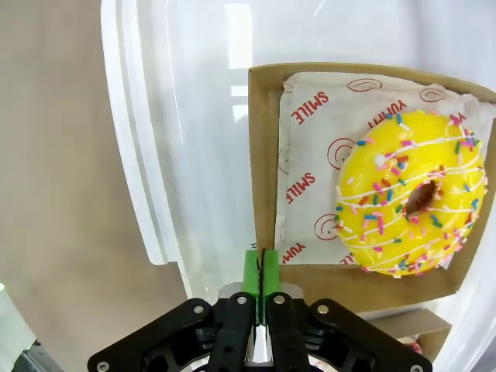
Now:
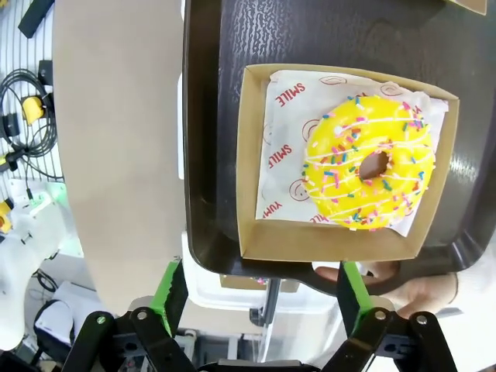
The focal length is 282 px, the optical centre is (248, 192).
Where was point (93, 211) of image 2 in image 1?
[40, 310]
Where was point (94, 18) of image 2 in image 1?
out of view
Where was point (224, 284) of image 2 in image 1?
out of view
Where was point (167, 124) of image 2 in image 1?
[110, 132]
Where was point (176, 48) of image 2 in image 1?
out of view
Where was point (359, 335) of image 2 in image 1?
on the gripper
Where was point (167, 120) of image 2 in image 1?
[109, 122]
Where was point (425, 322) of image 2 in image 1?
on the gripper
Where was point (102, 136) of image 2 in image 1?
[7, 181]
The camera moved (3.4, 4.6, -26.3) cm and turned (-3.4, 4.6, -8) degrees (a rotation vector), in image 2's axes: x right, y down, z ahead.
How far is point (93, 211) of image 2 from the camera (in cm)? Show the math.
Same point in image 1: (40, 310)
Lens distortion: too large to triangulate
Depth by eye ≈ 47.8 cm
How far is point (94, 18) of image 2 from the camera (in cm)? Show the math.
Same point in image 1: out of view, so can't triangulate
Depth by eye ≈ 33.1 cm
